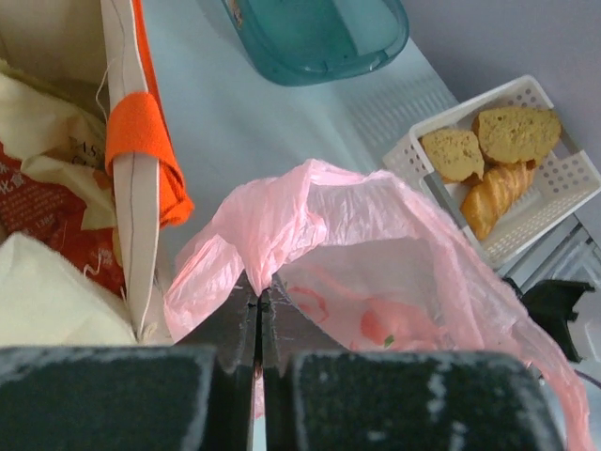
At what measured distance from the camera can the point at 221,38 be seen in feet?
1.85

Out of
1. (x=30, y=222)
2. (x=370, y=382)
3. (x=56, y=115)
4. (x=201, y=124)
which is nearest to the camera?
(x=370, y=382)

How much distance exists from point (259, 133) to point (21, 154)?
0.30 m

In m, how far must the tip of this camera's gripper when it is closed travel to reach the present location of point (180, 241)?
0.34

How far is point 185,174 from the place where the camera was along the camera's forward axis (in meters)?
0.49

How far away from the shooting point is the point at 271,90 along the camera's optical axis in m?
0.57

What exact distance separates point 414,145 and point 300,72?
17.3 cm

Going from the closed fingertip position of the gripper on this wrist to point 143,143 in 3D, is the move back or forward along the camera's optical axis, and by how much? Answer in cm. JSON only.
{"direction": "forward", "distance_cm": 7.0}

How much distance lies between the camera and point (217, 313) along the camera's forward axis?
0.320 feet

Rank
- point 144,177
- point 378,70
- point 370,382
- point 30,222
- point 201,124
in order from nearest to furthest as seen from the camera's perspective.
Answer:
point 370,382 < point 144,177 < point 30,222 < point 201,124 < point 378,70

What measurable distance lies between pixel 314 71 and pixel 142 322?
0.41 meters

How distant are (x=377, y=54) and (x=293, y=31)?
0.15 m

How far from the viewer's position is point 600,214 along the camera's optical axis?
70.6 cm

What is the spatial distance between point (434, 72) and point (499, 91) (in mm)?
121

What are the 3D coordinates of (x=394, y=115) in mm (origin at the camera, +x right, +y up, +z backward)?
(146, 173, -647)

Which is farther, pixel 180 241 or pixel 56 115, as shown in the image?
pixel 180 241

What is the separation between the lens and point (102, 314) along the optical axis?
0.19 meters

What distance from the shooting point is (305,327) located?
0.297ft

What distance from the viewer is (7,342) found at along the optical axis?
0.19 m

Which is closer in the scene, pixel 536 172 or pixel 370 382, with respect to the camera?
pixel 370 382

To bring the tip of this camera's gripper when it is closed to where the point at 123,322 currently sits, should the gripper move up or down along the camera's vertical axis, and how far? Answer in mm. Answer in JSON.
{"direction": "down", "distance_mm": 28}

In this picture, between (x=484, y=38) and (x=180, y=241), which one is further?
(x=484, y=38)

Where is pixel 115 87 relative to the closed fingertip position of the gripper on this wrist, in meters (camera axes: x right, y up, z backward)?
(-0.110, 0.112, -0.113)

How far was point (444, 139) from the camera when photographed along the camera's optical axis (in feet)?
2.07

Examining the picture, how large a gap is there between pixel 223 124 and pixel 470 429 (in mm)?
529

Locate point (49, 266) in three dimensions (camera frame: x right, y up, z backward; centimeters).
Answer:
(-12.3, -2.0, -18.8)

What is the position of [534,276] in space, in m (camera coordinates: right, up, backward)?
(0.364, -0.080, -0.660)
